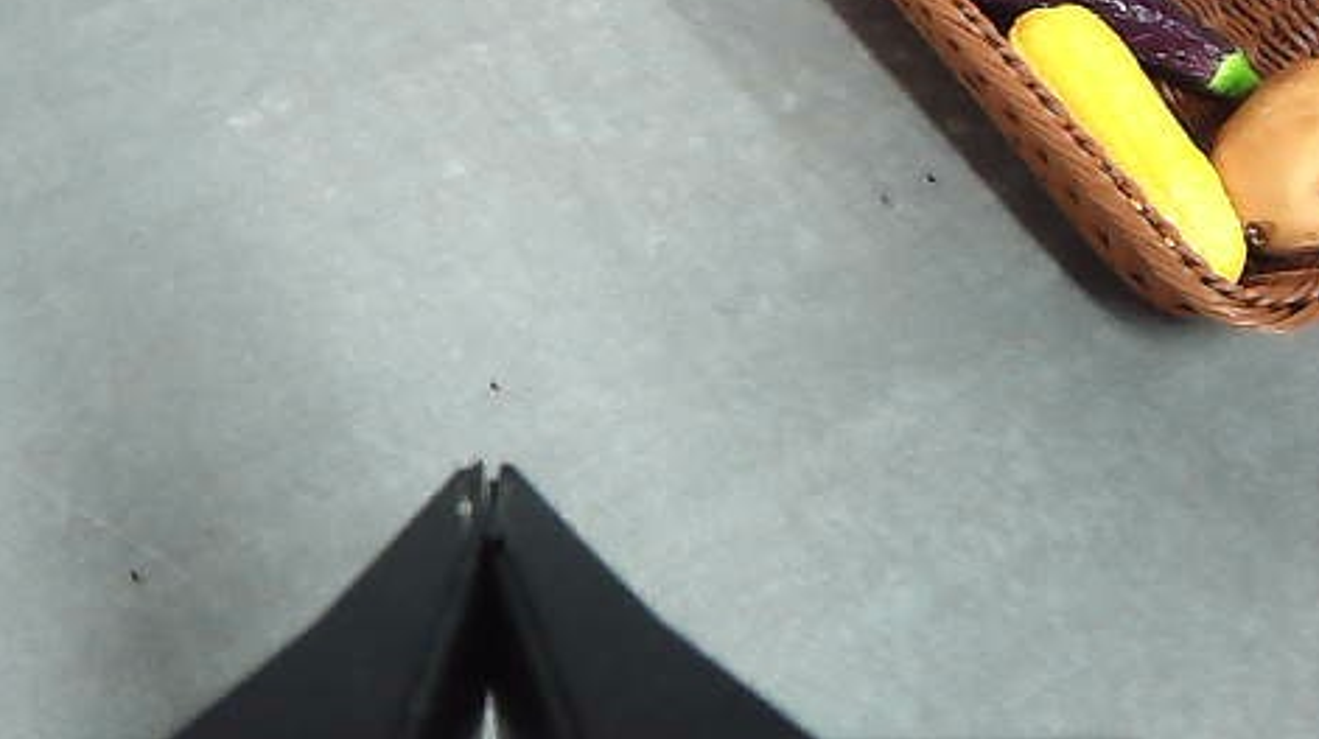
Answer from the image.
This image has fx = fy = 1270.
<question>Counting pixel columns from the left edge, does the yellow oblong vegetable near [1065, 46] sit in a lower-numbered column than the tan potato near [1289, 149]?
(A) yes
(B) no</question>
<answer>(A) yes</answer>
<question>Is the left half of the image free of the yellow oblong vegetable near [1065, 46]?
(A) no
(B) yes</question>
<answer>(B) yes</answer>
